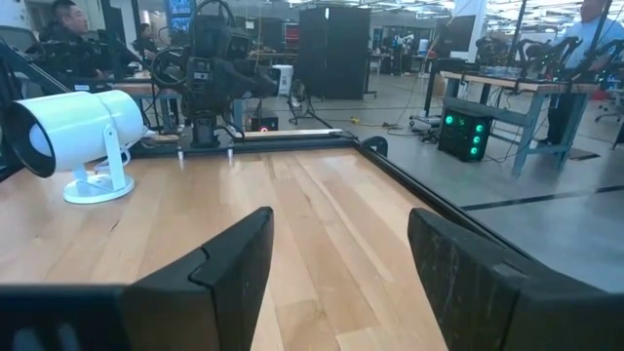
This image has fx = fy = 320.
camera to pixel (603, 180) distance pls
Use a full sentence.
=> The depth of pixel (603, 180) is 113 in.
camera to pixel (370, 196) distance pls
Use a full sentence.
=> The depth of pixel (370, 196) is 22 in.
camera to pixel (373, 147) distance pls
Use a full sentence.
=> The depth of pixel (373, 147) is 31 in.
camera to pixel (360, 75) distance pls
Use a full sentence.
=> The depth of pixel (360, 75) is 162 in.
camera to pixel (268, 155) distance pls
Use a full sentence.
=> The depth of pixel (268, 155) is 30 in.
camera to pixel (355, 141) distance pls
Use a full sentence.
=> The depth of pixel (355, 141) is 32 in.
